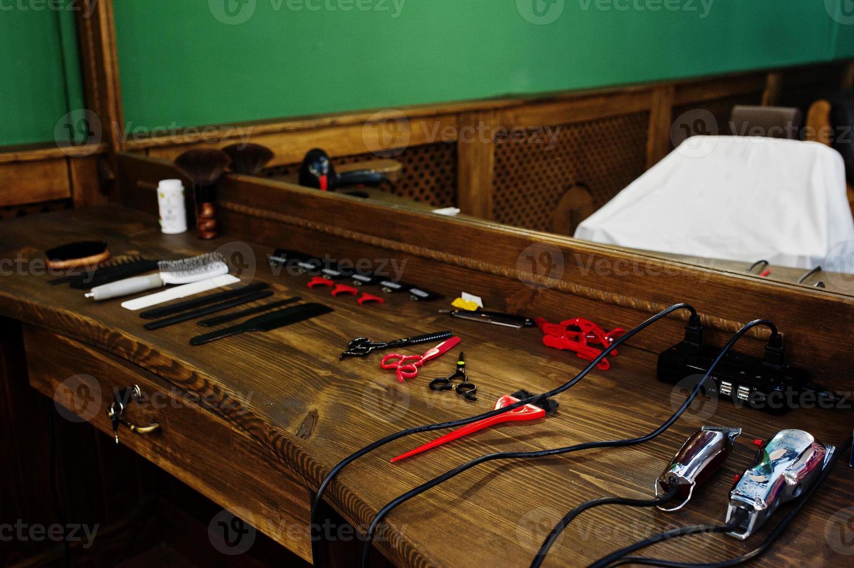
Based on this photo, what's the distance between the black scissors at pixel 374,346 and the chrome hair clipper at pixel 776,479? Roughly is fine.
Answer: 0.6 meters
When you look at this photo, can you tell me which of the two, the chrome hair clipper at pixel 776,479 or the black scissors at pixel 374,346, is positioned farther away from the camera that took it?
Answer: the black scissors
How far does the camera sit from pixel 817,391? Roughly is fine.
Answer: 1.4 meters
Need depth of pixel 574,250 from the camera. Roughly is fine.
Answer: 1.6 meters
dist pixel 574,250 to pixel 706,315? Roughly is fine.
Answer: 0.2 meters
